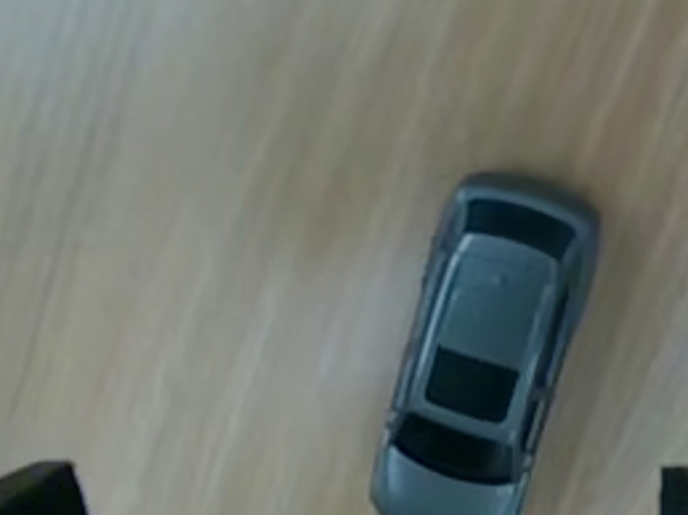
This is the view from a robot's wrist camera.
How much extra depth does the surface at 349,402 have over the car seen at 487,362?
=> 0.031 metres
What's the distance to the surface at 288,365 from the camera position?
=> 0.195 metres
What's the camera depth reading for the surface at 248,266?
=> 0.192 metres
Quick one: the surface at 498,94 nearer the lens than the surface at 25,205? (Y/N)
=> Y
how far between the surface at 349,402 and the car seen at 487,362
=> 0.039 metres
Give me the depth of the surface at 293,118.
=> 0.182 metres
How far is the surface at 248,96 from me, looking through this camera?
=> 0.182 metres
